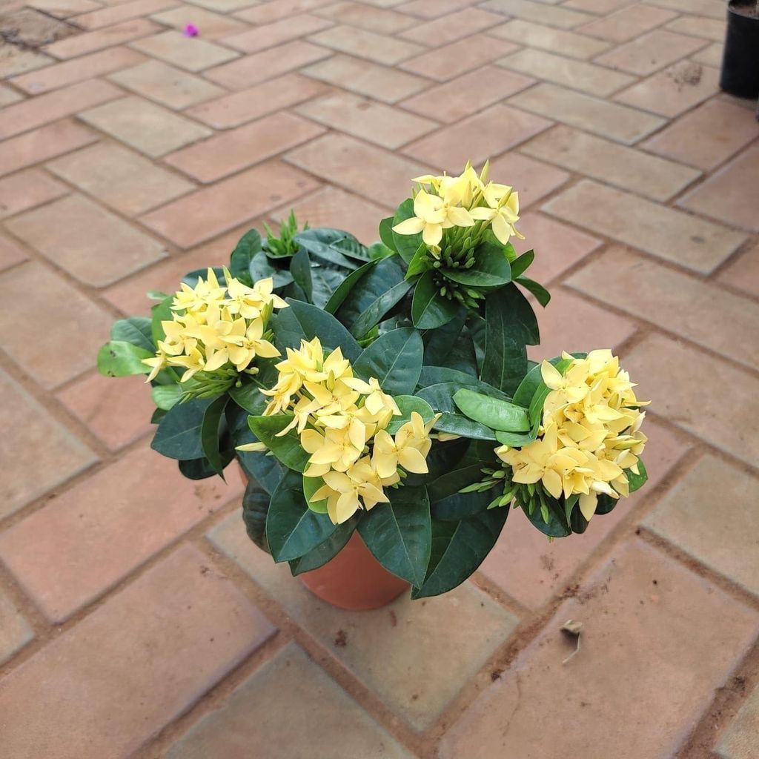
Prompt: Farther one, the yellow flower cluster at (346, 429) or the small debris on ground at (572, 633)?
Response: small debris on ground

Prompt: Quick one: the spot at (349, 579) nearer the lens than the yellow flower at (350, 492)? (Y/N)
Response: N.

Prompt: If I'm looking through this camera, how far away is the ixora plant at (386, 388), in cm? Digits only.
Response: 68.5

